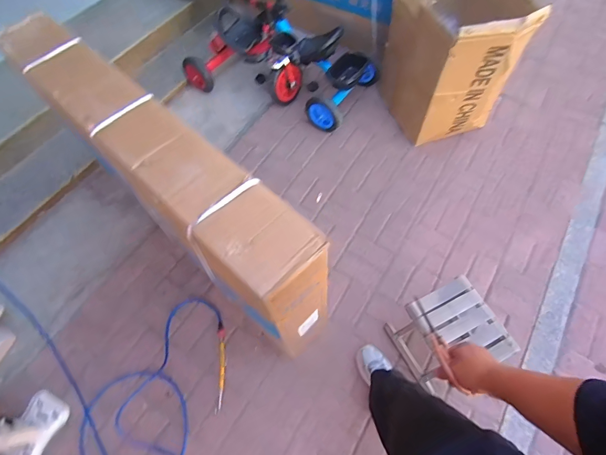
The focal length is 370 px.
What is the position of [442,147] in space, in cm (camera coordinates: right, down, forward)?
(72.2, -41.3, 188.9)

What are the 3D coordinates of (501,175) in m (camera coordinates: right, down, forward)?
(0.945, -0.246, 1.740)

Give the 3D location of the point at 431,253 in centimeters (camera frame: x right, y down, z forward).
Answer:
(55.6, 11.2, 157.9)

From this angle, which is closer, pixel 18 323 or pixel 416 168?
pixel 18 323

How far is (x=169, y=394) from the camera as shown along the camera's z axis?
4.381 ft

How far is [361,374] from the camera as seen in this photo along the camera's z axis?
4.400 ft

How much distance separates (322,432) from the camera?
1279mm

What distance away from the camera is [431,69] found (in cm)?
155.1

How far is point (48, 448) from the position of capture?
1.25 metres

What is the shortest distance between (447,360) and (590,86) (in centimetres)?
197.1

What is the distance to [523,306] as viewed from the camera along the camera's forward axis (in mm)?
1456

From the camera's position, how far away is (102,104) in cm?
101.9

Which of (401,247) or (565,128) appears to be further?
(565,128)

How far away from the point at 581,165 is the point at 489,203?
0.53 metres

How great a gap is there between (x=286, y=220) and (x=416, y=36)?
111.4 cm

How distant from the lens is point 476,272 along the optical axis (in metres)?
1.53

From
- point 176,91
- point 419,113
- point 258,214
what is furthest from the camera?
point 176,91

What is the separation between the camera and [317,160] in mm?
1810

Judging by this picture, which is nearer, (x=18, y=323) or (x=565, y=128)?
(x=18, y=323)

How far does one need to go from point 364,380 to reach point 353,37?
1702 mm

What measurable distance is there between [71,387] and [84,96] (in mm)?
1052

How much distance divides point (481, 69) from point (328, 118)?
68.5 cm

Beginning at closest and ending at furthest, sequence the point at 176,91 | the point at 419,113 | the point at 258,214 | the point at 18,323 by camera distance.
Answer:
the point at 258,214, the point at 18,323, the point at 419,113, the point at 176,91
